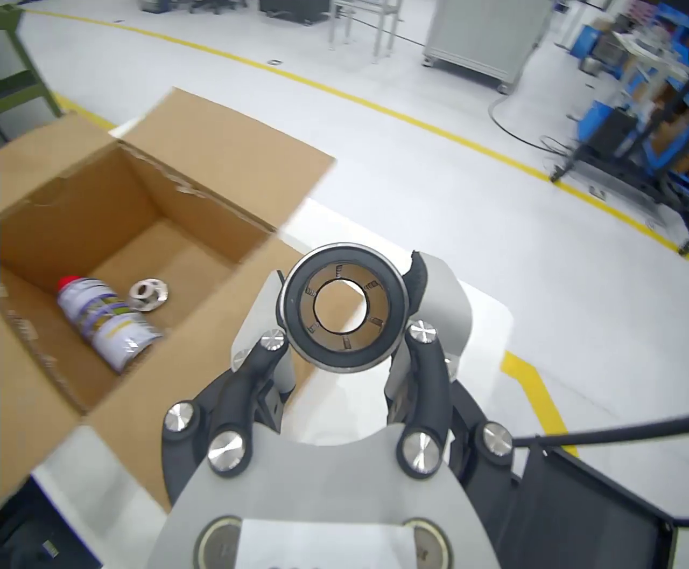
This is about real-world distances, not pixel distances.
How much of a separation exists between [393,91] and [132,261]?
8.590 ft

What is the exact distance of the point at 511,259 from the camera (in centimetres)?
132.7

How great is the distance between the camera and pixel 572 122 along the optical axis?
226.6cm

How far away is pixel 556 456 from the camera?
510 mm

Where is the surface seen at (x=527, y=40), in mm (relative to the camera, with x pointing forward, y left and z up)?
(2089, -1776, 2188)

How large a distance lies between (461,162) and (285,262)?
1.924m

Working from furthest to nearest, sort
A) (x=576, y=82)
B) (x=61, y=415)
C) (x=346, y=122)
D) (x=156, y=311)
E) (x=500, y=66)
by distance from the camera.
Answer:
1. (x=576, y=82)
2. (x=500, y=66)
3. (x=346, y=122)
4. (x=156, y=311)
5. (x=61, y=415)

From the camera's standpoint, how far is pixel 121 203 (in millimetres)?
402

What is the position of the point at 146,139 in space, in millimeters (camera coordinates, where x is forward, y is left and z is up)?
(343, 266, 192)

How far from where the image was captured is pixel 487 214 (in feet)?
4.903

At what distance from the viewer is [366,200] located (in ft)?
4.836

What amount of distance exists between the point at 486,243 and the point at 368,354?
4.990 feet

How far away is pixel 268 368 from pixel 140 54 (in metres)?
3.831

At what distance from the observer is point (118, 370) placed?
0.958 ft

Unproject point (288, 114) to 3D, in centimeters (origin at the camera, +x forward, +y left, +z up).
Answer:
(190.3, 36.7, 123.5)

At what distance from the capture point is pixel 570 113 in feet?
7.732

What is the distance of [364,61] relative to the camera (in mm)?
2567

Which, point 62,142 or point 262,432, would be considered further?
point 62,142

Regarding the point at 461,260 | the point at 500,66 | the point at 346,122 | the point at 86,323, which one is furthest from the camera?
the point at 500,66

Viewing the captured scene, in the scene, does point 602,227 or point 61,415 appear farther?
point 602,227

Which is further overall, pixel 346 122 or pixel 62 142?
pixel 346 122

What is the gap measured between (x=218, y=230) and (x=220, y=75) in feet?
8.693

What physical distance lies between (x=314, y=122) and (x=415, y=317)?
2.136 m
